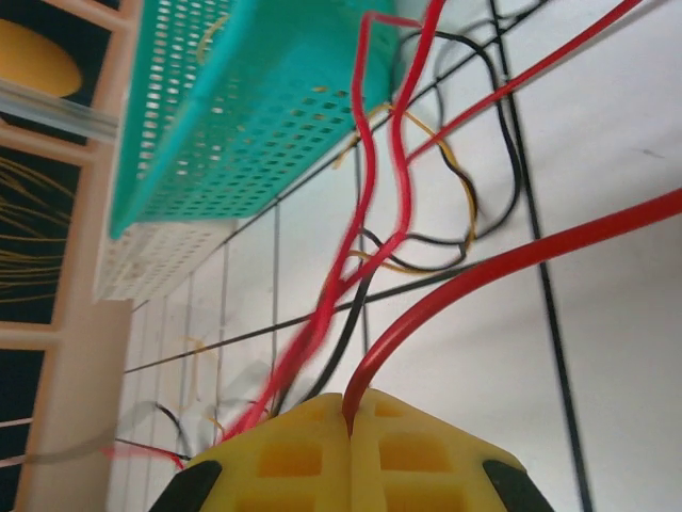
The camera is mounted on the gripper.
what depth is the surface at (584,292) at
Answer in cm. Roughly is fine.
14 centimeters
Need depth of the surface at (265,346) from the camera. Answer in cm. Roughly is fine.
31 centimeters
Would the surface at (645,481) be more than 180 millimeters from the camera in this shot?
no
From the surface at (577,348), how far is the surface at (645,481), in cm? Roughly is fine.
4 centimeters
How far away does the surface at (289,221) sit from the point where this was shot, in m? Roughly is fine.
0.31 meters
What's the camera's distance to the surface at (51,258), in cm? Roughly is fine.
73 centimeters
